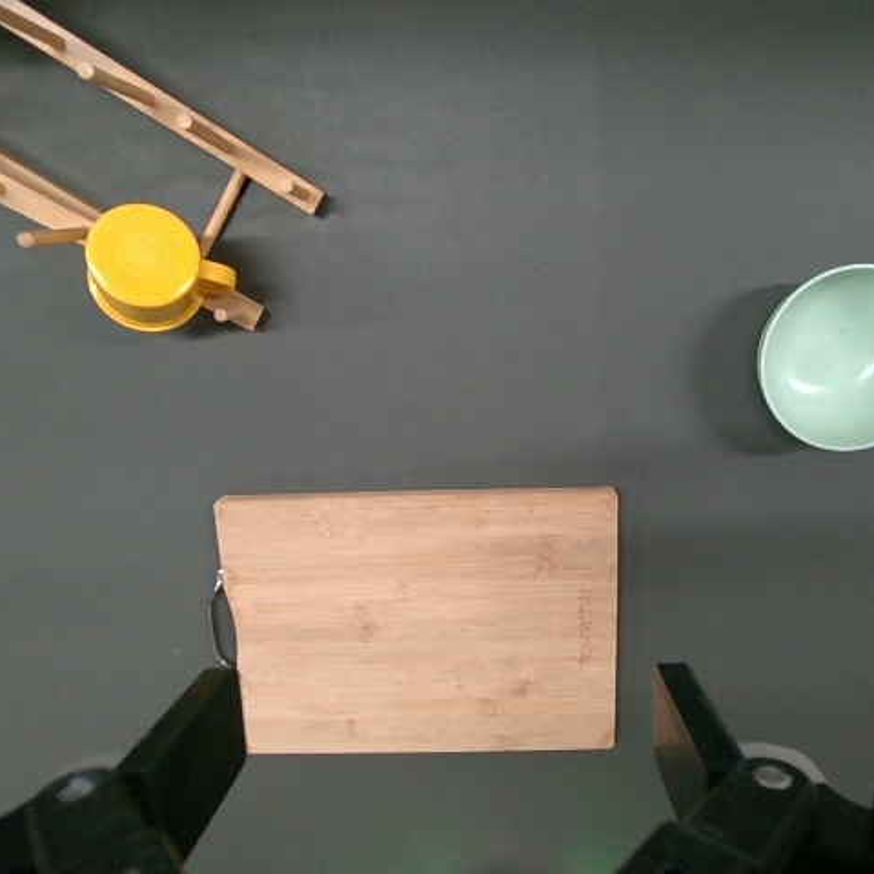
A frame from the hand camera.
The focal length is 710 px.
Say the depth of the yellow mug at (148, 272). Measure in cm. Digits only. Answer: 44.6
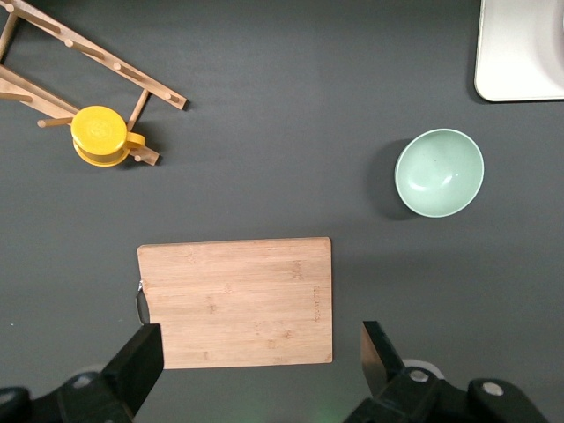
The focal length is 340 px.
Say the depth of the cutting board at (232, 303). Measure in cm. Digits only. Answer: 60.1
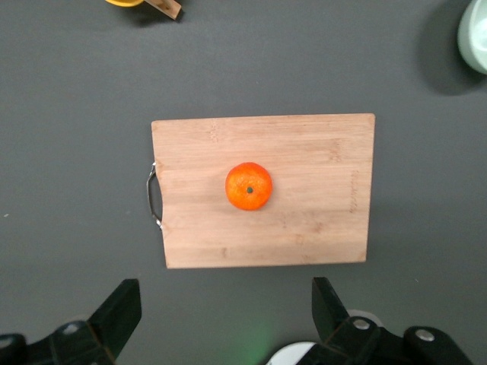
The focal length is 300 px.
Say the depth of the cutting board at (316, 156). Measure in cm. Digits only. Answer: 44.4
